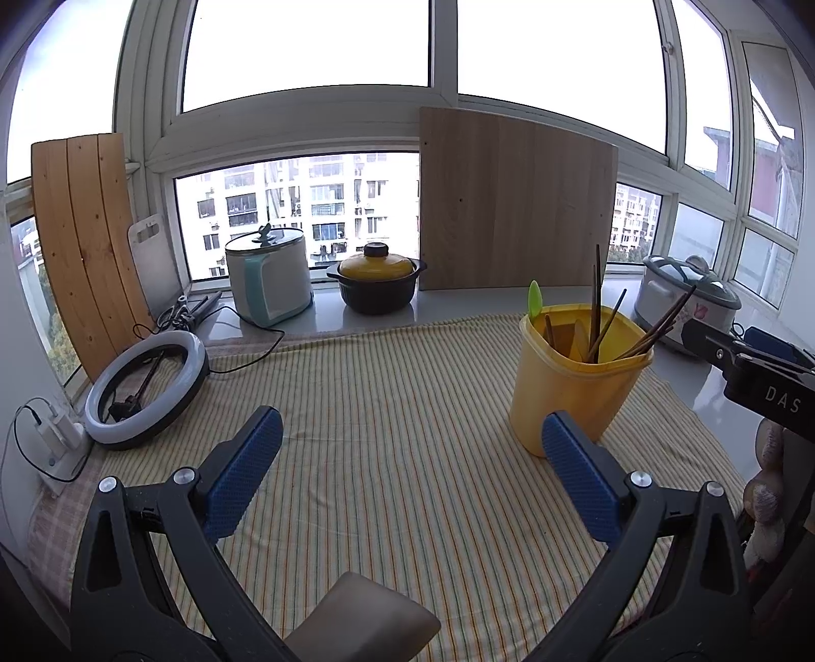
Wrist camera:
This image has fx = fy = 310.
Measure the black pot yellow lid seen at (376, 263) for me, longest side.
about 0.136 metres
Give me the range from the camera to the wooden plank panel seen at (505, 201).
about 0.651 metres
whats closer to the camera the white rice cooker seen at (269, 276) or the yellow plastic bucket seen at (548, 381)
the yellow plastic bucket
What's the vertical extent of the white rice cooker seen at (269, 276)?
about 0.149 metres
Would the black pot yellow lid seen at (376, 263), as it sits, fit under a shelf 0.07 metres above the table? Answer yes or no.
no
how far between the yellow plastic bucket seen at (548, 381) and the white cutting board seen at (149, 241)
about 0.788 metres
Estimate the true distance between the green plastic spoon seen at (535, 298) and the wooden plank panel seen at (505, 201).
about 0.432 metres
